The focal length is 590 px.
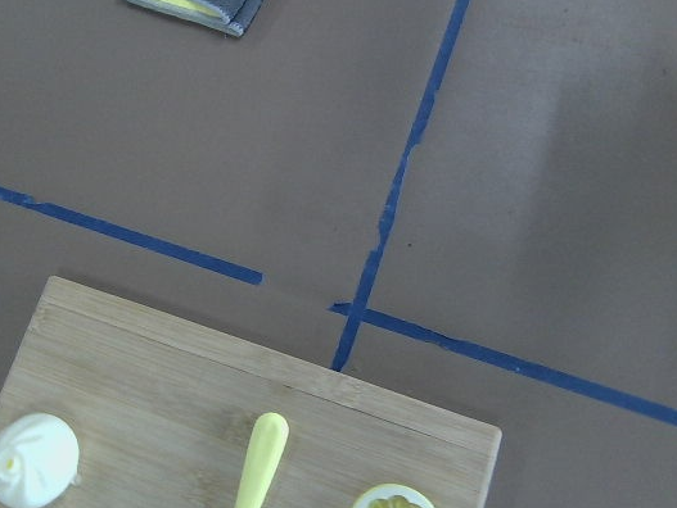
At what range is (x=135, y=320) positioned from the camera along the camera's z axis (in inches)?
16.36

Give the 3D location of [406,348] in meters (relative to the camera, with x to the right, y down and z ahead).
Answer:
(0.046, 0.064, 0.408)

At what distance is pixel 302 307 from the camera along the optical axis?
421 mm

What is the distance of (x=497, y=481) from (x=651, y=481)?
9.4 cm

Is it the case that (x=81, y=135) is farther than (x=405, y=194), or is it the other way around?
(x=81, y=135)

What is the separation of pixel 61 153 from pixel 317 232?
0.218 m

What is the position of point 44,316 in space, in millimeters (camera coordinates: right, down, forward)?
(-211, 45, 423)

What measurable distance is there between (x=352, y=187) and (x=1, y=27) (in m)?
0.336

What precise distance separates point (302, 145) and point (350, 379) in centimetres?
17.6

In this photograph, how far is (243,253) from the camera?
1.421 ft

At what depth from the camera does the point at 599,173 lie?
16.51 inches

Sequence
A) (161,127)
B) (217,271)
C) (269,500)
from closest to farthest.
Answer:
(269,500), (217,271), (161,127)

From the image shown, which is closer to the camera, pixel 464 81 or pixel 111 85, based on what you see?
pixel 464 81

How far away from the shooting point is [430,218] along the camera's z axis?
0.425 m

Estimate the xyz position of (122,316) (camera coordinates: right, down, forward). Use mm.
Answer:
(-153, 44, 417)

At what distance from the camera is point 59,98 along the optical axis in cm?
47.5

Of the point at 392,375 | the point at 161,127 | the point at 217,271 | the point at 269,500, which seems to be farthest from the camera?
the point at 161,127

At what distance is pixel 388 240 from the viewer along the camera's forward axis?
1.392 ft

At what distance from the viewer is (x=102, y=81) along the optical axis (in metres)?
0.474

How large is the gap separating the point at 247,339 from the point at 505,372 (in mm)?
177

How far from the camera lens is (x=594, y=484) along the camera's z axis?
14.96 inches

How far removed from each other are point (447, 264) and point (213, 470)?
0.684 feet

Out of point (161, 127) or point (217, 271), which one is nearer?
point (217, 271)
